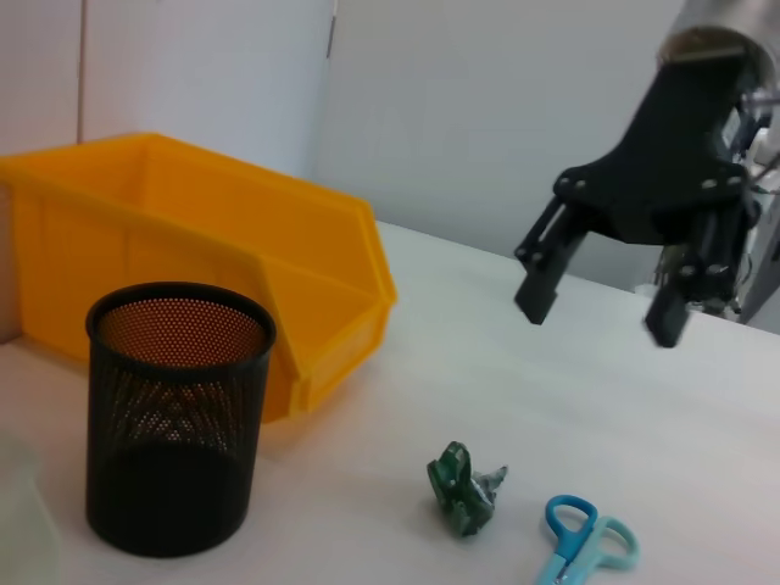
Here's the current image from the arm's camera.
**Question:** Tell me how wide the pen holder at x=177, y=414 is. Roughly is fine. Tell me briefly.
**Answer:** Looks like 8 centimeters.

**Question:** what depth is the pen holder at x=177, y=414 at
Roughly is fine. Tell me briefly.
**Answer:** I'd say 31 centimeters.

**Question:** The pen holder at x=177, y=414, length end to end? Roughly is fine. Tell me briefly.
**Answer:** 13 centimeters.

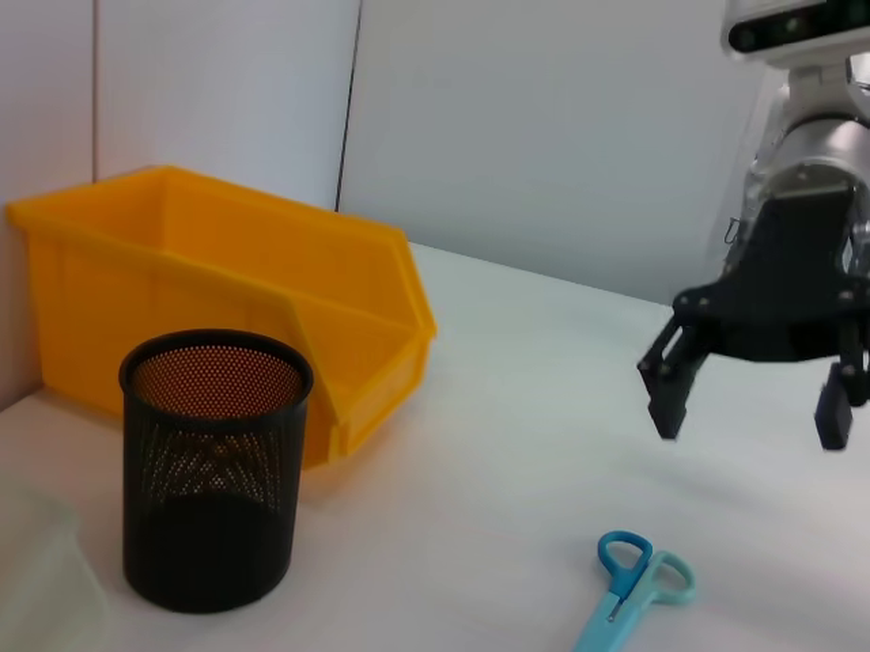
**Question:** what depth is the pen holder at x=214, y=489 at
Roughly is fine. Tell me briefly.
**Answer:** I'd say 35 centimeters.

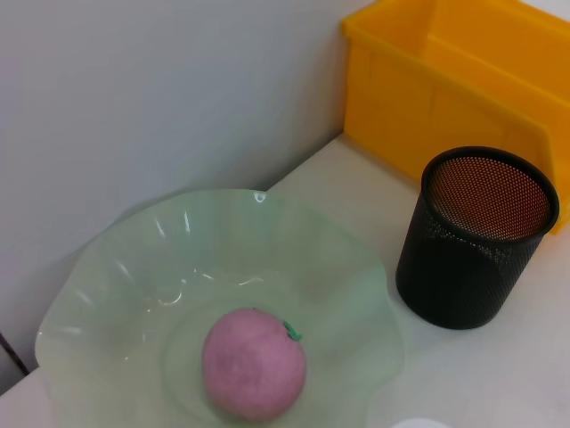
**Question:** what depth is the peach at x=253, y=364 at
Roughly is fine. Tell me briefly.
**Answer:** I'd say 31 centimeters.

